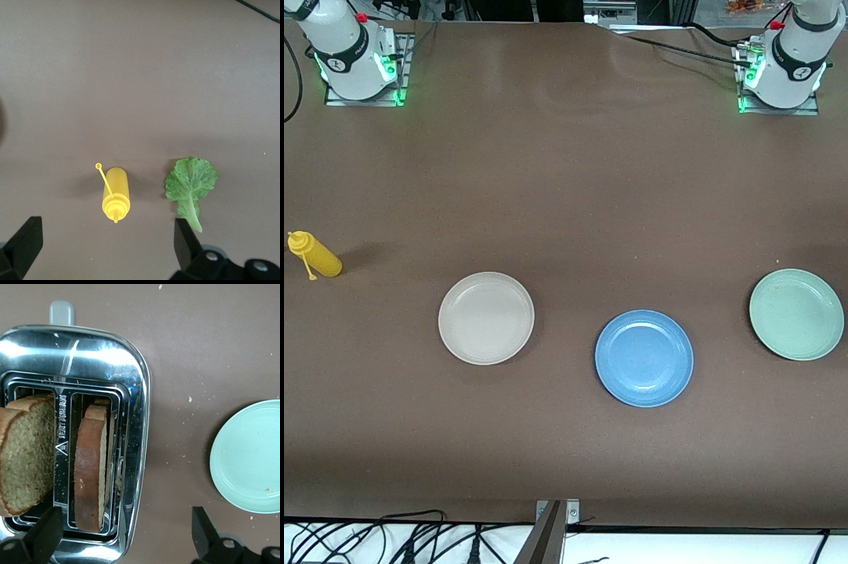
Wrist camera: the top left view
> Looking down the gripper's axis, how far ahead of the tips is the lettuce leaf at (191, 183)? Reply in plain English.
About 33.1 cm along the axis.
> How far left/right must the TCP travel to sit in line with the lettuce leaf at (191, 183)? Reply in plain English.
About 16.1 cm to the right, I think.
